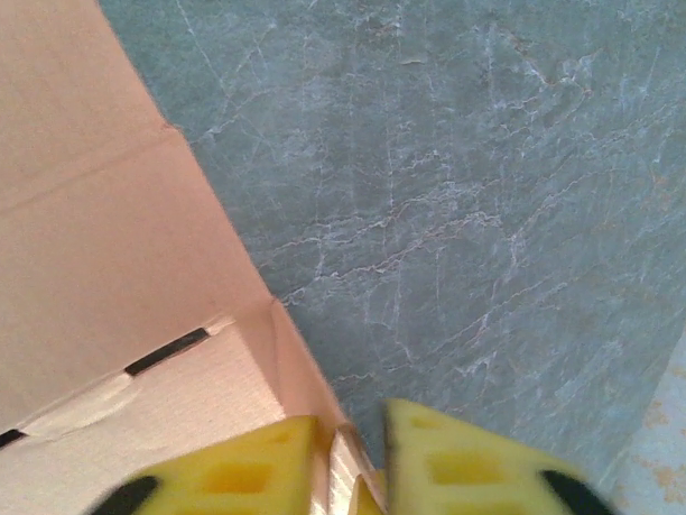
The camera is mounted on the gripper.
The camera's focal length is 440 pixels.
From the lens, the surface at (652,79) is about 24.7cm away.
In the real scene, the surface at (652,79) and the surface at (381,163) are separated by 19.5cm, point to point.
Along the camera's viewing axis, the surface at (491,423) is 28.2cm out.
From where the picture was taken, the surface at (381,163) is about 15.9cm away.
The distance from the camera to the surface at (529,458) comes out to 6.4cm.
